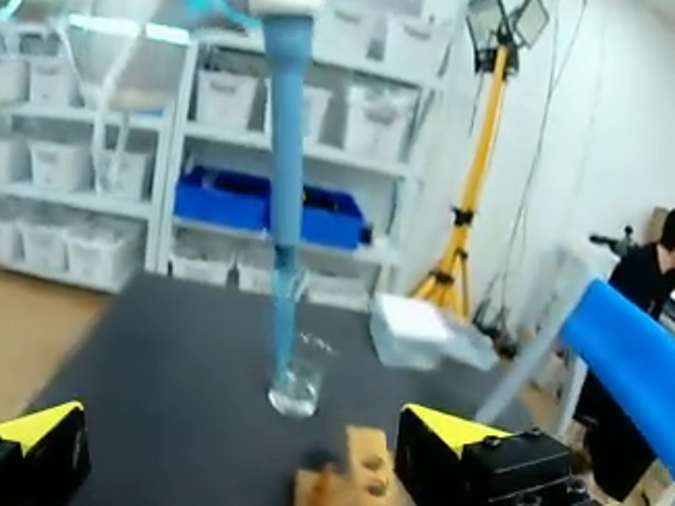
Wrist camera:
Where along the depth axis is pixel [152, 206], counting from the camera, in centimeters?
186.8

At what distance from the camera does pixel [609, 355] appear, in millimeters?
327

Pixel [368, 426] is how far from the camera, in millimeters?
528

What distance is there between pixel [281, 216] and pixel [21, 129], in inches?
108.4

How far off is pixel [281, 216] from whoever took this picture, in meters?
0.147

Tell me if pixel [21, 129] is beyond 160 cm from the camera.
yep

